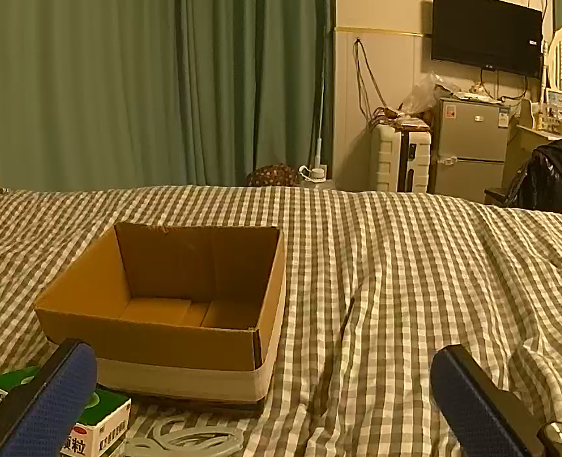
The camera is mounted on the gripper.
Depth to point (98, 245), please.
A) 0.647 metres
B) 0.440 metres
B)

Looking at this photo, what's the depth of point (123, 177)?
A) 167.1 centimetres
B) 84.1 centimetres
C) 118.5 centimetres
A)

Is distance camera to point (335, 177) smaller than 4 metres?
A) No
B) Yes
B)

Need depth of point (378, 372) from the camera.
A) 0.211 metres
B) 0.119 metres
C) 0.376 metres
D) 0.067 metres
C)

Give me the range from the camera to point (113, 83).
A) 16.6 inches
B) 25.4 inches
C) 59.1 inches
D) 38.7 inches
C)

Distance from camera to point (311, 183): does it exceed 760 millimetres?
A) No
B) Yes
B)

